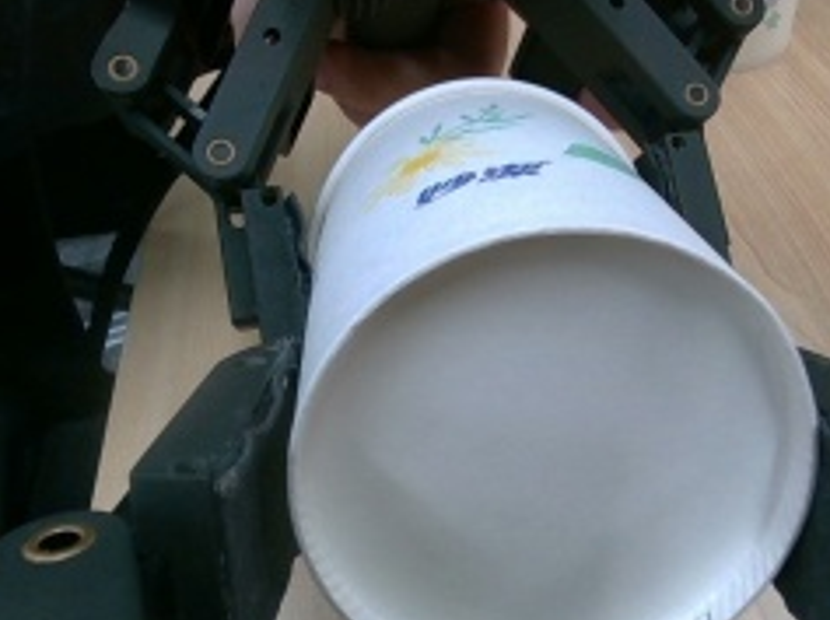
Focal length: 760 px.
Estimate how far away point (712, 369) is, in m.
0.076
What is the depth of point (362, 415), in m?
0.074
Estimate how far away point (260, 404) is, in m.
0.081
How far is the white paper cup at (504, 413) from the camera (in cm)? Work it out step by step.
Actual span ≈ 5.0 cm
Opposite edges: (324, 583), (694, 235)
Span in pixels = sqrt((694 - 324)^2 + (583 - 235)^2) = 508 px
Depth = focal length * actual span / span in pixels = 760 * 5.0 / 508 = 7.5 cm
